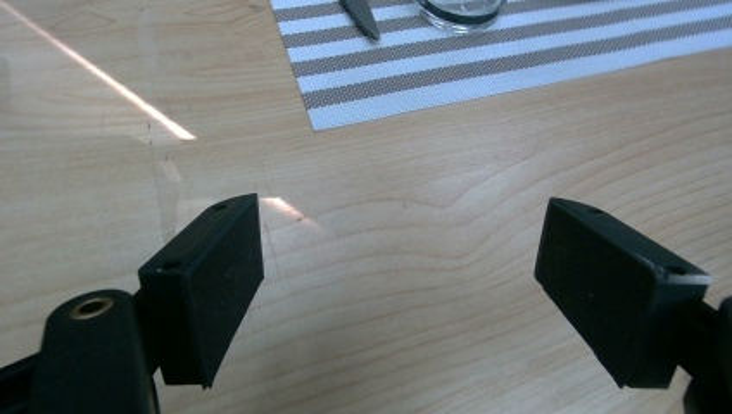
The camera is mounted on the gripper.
**Going by depth from the camera, is the striped mat @ (518, 66) the nearer one relative to point (292, 254)? Write 1 for yes and 0 for no.**
0

**How far off is the knife @ (361, 19) from whoever took this picture? [m]**
0.221

**Say the depth of point (494, 380). [m]**
0.143

**Estimate how far from the lens point (523, 52) is. [m]**
0.224

**Distance, the knife @ (361, 19) to point (133, 261)? [m]**
0.176

